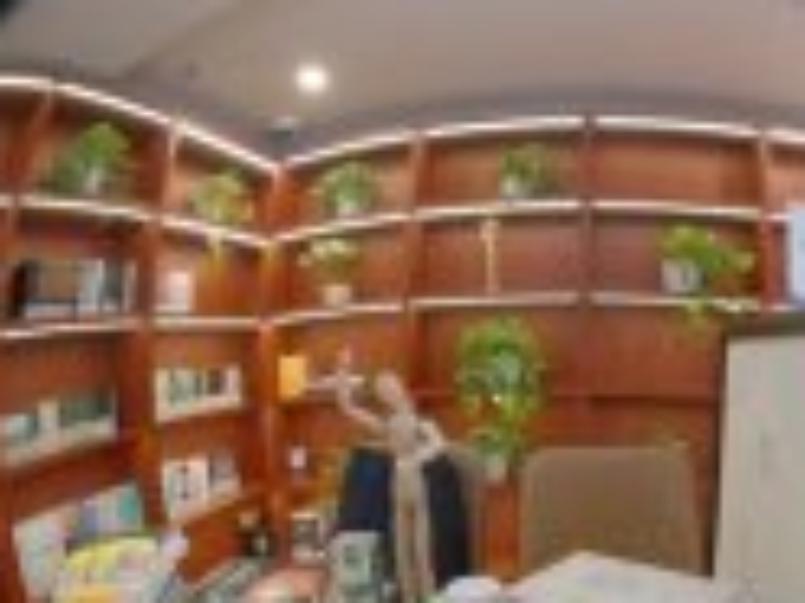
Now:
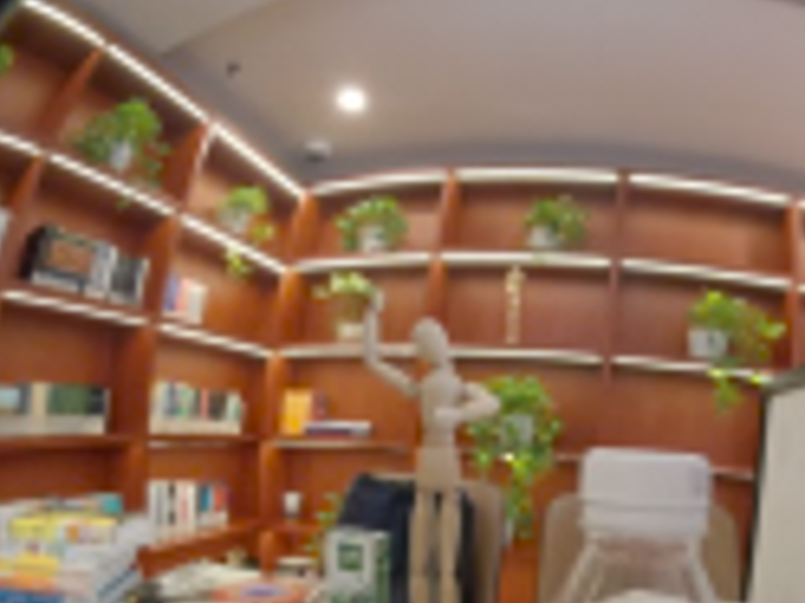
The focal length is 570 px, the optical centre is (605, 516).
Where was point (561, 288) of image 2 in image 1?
[536, 231]
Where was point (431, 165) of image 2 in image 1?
[399, 127]
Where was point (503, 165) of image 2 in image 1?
[469, 119]
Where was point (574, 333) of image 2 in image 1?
[552, 275]
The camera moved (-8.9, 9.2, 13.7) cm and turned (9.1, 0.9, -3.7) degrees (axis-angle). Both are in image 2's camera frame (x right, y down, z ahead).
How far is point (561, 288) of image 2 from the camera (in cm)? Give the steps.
Match in image 1: (536, 231)
Lens distortion: too large to triangulate
Depth by eye: about 245.3 cm
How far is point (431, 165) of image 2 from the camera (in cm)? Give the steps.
Match in image 1: (399, 127)
Lens distortion: too large to triangulate
Depth by eye: about 224.3 cm
